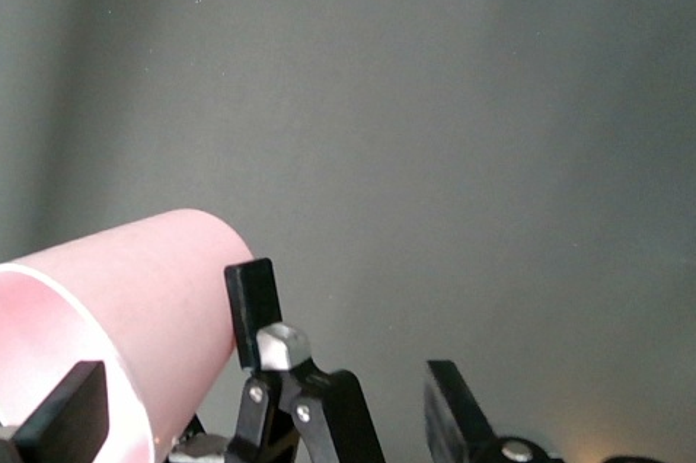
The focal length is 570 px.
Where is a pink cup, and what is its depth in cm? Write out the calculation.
Location: (131, 297)
Edges: (3, 263), (206, 392)
Apparent size = √((206 − 3)² + (392 − 263)²) = 241 px
Physical size ≈ 7.2 cm
Distance from the camera = focal length × physical size ÷ apparent size = 570 × 7.2 ÷ 241 = 17.0 cm
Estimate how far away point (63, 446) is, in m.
0.126
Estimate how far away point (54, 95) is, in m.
0.691
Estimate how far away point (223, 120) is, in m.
0.653
